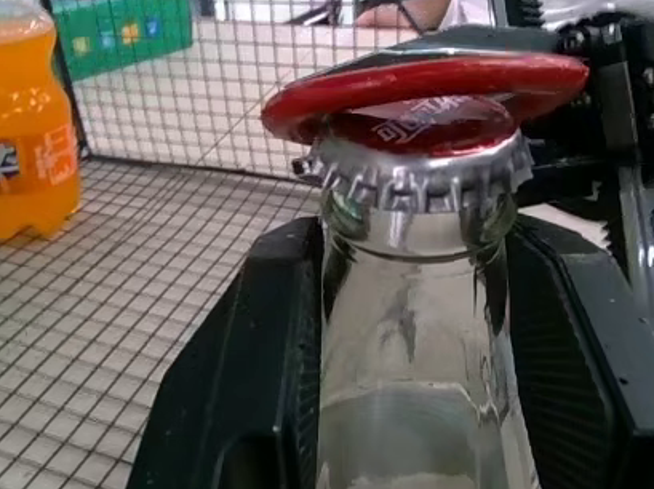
Locate the red bottle opener and estimate the distance from the camera (millimetres).
(424,90), 65 mm

From the spot at (176,213), how far is the spot at (203,218)? (in millimetres)
19

What's the camera's distance to the spot at (112,258)? (in millimetres)
360

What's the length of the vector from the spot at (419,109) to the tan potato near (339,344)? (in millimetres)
Not in the image

